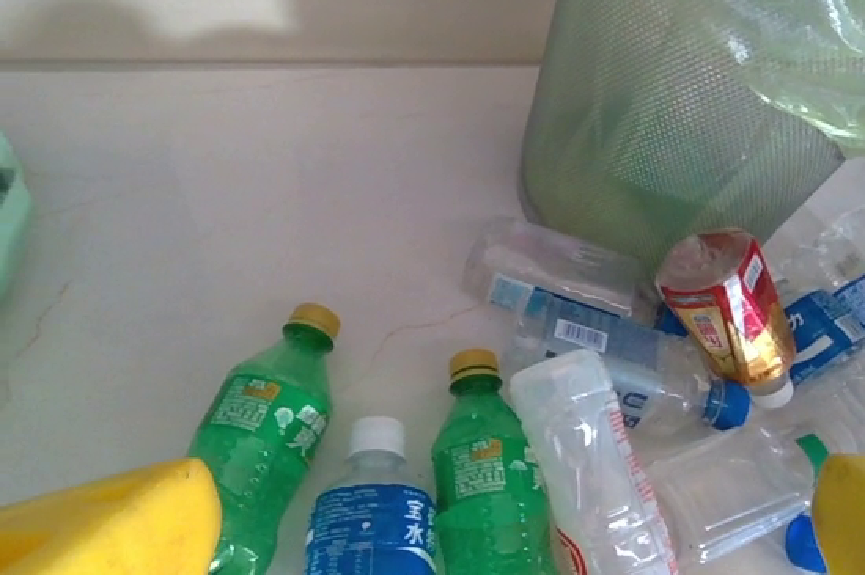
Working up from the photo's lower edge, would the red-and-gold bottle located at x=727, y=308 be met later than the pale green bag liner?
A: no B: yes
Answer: A
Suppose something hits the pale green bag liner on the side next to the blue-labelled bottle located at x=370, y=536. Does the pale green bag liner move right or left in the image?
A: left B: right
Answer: B
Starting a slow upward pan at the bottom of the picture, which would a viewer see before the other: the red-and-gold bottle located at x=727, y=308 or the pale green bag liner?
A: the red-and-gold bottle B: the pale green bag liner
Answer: A
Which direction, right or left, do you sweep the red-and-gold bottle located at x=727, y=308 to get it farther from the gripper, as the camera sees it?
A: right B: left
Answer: A
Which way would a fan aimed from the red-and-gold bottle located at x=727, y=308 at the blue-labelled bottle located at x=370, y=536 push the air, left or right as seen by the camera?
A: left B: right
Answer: A
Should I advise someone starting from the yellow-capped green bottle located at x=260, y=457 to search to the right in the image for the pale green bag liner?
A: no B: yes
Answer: B
